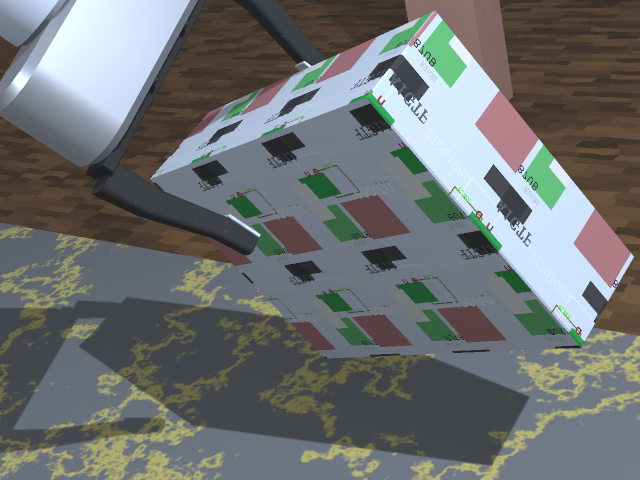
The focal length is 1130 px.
(1) Depth to the point at (374, 471), please. Use mm. Roughly is fine.
Solution: 649 millimeters
(2) Which of the box located at (402, 205) or the point at (2, 216) is the shorter distance from the camera?
Solution: The box located at (402, 205)
(3) Find the depth of the point at (528, 434). Use mm. Roughly is fine.
Solution: 649 millimeters
(4) What's the distance between the box located at (402, 205) and the point at (2, 216)? Use mm. Roughly is fine.
Solution: 2540 millimeters
